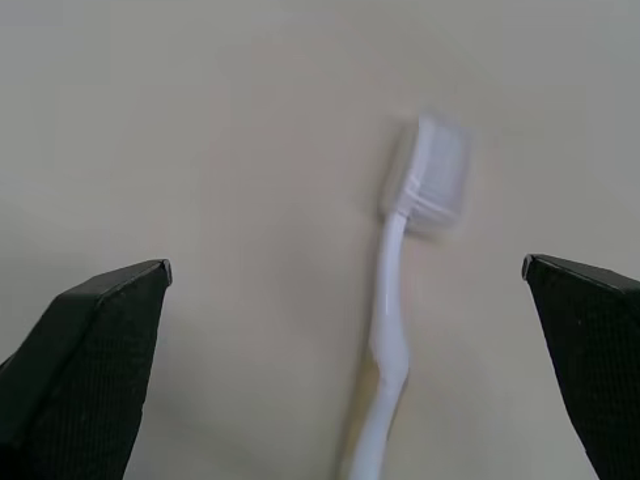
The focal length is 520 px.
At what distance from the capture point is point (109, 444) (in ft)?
0.239

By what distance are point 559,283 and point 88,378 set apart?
76 millimetres

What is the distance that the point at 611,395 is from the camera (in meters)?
0.073

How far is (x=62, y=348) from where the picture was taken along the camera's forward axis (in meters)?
0.064

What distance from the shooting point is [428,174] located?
164 millimetres

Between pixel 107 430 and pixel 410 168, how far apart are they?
12.0 centimetres

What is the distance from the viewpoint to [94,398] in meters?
0.069

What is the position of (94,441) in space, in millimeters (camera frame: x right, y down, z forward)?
(-30, 26, 68)

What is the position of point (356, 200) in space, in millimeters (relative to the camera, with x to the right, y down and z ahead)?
(11, -12, 160)

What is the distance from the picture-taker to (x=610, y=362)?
7.3cm

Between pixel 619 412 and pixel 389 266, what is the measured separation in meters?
0.084

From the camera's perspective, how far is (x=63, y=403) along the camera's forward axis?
0.200ft

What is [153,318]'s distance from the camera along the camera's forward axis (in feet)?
0.309

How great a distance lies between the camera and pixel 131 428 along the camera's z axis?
0.269ft

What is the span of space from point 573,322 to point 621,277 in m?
0.010

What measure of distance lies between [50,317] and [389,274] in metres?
0.097

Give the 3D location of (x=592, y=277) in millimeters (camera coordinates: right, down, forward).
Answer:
(43, 6, 80)
